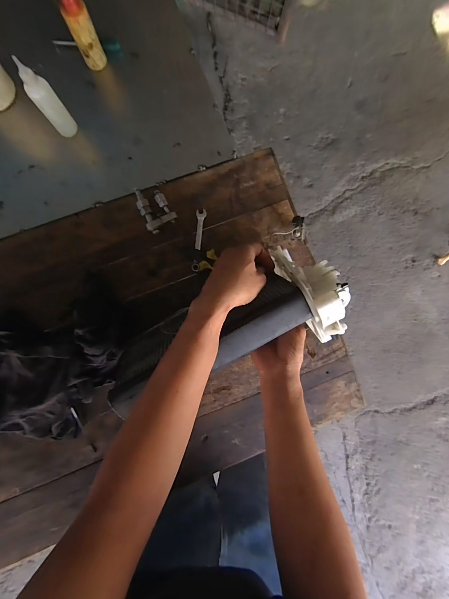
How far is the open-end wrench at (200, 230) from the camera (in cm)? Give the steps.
Edge pixels: (201, 210), (200, 250)
True size across the line of sight ~ 8.7 cm
Size in the image = sqrt((201 - 200)**2 + (250 - 210)**2) = 40 px
Focal length ~ 270 px
Depth = focal length * true size / size in the image = 270 * 8.7 / 40 = 58.7 cm
